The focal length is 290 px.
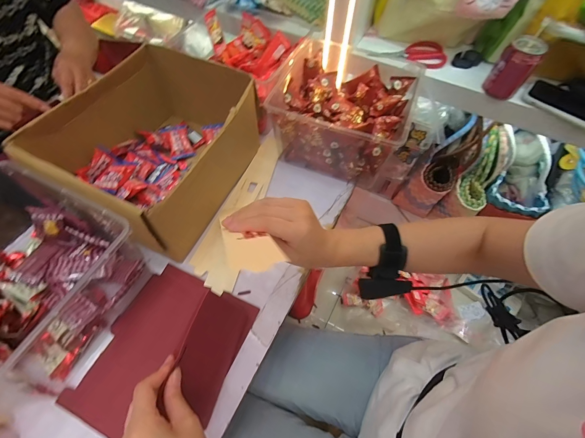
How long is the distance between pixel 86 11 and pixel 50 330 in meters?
1.430

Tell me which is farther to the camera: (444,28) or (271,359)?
(444,28)

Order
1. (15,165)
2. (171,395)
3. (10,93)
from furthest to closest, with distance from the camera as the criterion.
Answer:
(10,93), (15,165), (171,395)

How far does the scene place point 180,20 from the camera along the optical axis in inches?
36.09

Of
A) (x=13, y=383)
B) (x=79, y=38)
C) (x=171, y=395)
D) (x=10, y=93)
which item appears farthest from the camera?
(x=79, y=38)

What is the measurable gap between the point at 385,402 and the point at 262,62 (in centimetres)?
73.1

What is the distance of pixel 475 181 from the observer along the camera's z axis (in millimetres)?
775

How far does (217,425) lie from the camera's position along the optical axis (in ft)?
1.264

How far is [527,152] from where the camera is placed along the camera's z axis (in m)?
0.737

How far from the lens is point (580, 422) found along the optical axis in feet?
0.540

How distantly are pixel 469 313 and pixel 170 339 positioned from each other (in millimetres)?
930

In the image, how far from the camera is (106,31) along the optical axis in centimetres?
108.5

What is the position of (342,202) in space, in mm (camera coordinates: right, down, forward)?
(101, -33, 578)

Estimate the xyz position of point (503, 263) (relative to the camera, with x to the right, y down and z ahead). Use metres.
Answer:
(0.266, 0.057, 0.363)

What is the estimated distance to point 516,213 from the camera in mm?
728

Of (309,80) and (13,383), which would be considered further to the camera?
(309,80)

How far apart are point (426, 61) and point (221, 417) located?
2.502ft

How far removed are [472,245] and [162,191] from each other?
0.508 metres

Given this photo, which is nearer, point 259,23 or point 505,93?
point 505,93

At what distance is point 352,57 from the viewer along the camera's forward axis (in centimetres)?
64.7

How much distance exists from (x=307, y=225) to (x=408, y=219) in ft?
2.485

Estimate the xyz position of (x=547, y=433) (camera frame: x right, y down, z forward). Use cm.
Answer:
(15.2, 12.8, 17.2)

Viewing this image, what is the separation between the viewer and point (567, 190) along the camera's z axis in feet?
2.223
